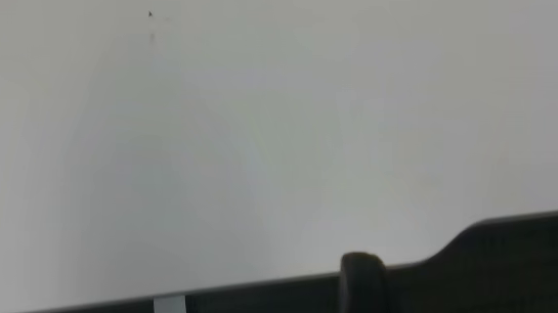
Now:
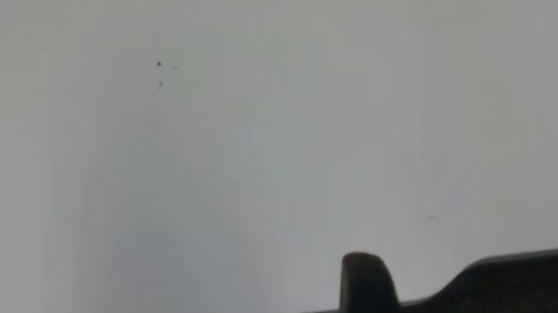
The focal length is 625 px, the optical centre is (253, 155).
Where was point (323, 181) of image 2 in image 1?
[324, 140]
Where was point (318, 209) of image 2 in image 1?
[319, 169]
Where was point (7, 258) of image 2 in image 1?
out of view
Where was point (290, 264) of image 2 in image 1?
[290, 226]
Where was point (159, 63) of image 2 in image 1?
[151, 13]
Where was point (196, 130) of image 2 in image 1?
[192, 86]
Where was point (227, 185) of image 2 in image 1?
[225, 144]
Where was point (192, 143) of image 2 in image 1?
[189, 100]
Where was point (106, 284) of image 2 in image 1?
[102, 246]
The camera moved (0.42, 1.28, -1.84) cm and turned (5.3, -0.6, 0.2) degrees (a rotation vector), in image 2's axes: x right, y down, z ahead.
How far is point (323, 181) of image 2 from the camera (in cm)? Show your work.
In image 1: (324, 140)
Lens distortion: small
Without the rotation = (324, 140) rotated by (-5.3, 0.6, -0.2) degrees = (331, 198)
Parallax in y = 198 - 181 = 17 px
Pixels from centre = 198 - 155 = 43 px
Depth = (focal length * move down - pixels from centre * move ahead) / parallax = (625 * 1.28 - 43 * (-1.84)) / 17 = (800 - (-79.12)) / 17 = 879.12 / 17 = 51.7 cm
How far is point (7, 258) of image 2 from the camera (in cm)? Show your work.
In image 1: out of view, so can't triangulate
Depth by eye ~ 49.7 cm
